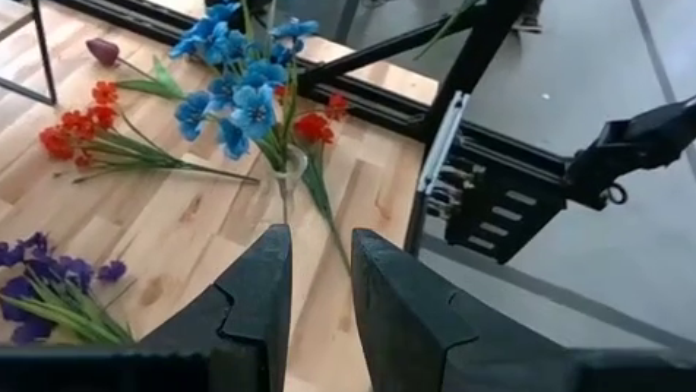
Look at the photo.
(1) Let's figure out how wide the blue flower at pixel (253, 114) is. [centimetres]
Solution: 2.7
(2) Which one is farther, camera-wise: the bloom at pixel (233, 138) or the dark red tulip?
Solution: dark red tulip
